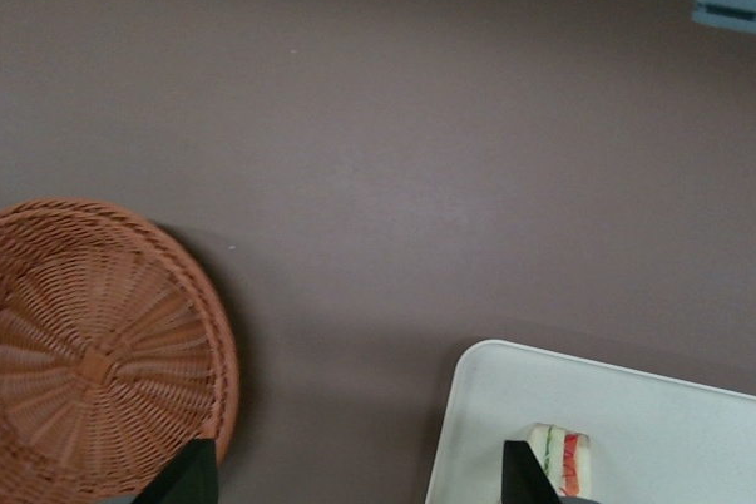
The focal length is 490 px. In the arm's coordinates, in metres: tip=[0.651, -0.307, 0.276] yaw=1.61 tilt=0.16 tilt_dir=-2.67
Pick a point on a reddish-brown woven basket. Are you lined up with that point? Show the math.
Reddish-brown woven basket: pixel (115, 359)
Going straight down, the gripper lands at: (405, 342)
Error right in the picture ≈ -0.260 m
Error up in the picture ≈ -0.012 m
Picture right, in the arm's axes = (cos(yaw), sin(yaw)) = (cos(1.61), sin(1.61)) = (-0.039, 0.999)
Picture up, in the arm's axes = (-sin(yaw), cos(yaw)) = (-0.999, -0.039)
Move = error right · picture right + error up · picture up = -0.260 · (-0.039, 0.999) + (-0.012) · (-0.999, -0.039) = (0.022, -0.259) m
New position = tip + move = (0.651, -0.307) + (0.022, -0.259) = (0.673, -0.566) m
Distance to move = √(0.022² + (-0.259)²) = 0.260 m
Lined up (within 0.02 m)? 0.260 ≥ 0.02, so no
